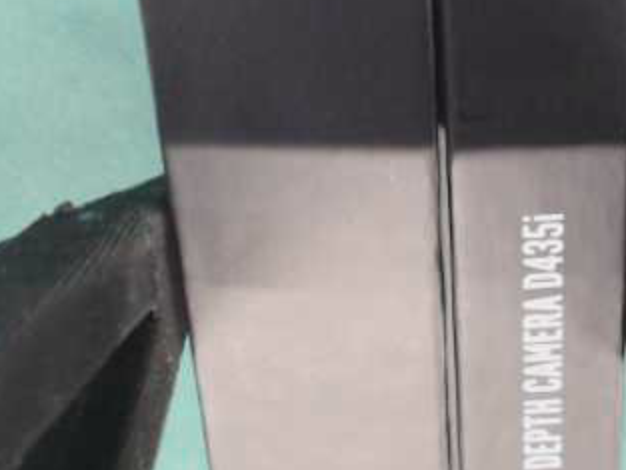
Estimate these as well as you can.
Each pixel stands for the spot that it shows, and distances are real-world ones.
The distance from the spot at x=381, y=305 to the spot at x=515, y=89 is 3 cm.
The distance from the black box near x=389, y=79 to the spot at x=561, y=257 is 3 cm.
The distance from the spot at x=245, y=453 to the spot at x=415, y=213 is 4 cm.
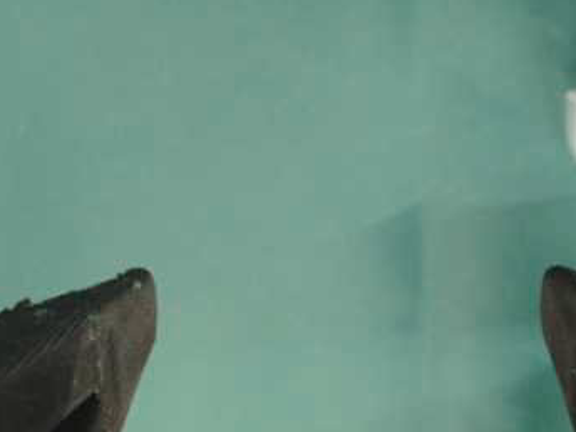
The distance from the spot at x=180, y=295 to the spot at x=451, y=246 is 10 cm.
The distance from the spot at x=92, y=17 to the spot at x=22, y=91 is 4 cm.
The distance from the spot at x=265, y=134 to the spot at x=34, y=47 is 8 cm.
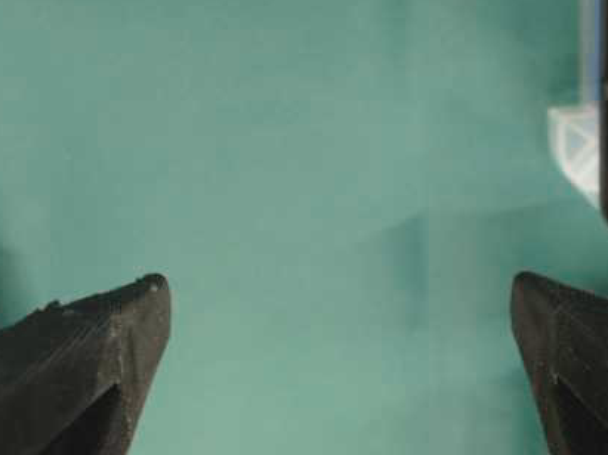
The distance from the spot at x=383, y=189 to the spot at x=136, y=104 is 10 cm.
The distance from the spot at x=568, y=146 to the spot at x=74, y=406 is 28 cm.
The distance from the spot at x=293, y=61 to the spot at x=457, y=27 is 6 cm.
